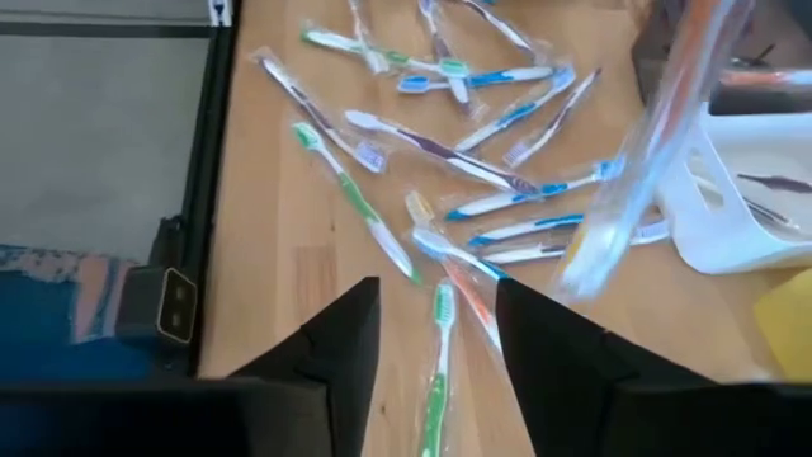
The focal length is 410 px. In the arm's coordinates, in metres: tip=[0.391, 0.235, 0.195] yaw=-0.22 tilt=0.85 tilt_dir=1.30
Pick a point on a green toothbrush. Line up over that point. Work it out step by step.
Green toothbrush: at (438, 396)
Going straight down, the gripper lands at: (400, 388)
Gap right in the image ≈ 0.027 m
Gap up in the image ≈ -0.005 m
Image right, in the arm's axes = (cos(yaw), sin(yaw)) = (cos(-0.22), sin(-0.22)) = (0.976, -0.218)
Image up, in the arm's axes = (-sin(yaw), cos(yaw)) = (0.218, 0.976)
Move = gap right * image right + gap up * image up = 0.027 * (0.976, -0.218) + (-0.005) * (0.218, 0.976) = (0.025, -0.011) m
Goal = tip + move = (0.391, 0.235) + (0.025, -0.011) = (0.416, 0.224) m
Length of the move = sqrt(0.025^2 + (-0.011)^2) = 0.027 m
Already lined up (within 0.02 m)? 0.027 >= 0.02, so no
